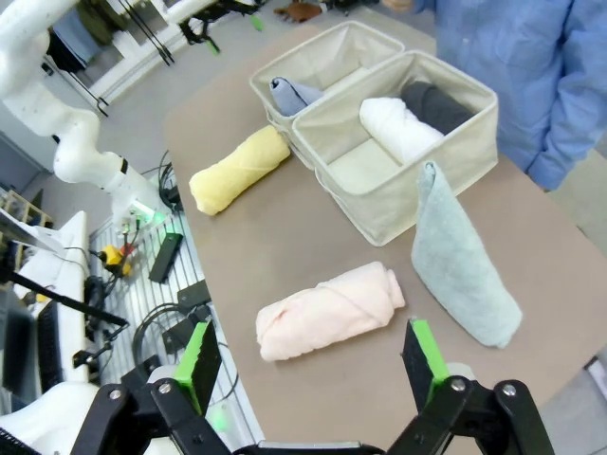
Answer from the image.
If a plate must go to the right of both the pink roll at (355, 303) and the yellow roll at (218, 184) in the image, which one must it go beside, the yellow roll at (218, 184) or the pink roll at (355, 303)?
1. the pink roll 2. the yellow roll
1

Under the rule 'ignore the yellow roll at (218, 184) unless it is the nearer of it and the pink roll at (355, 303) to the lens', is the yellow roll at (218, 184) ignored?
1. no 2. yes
2

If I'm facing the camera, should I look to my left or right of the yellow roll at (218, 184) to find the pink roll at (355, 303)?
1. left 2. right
1

